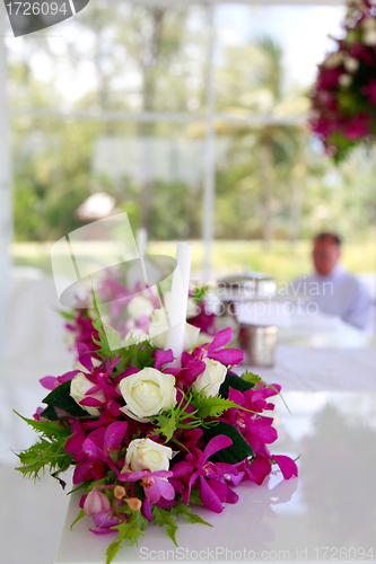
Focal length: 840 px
Input: 32 mm wide hole, the white candle at (178, 301) pass or not
Answer yes or no.
Output: Yes
Input: 30 mm wide hole, the pink orchid at (208, 475) pass or not
Answer yes or no.
Output: No
Input: Could you estimate how far the pink orchid at (208, 475) is from the camera in mm?
Output: The camera is 896 mm from the pink orchid at (208, 475).
Input: Estimate depth: the white candle at (178, 301). Answer in mm.
Output: Around 942 mm.
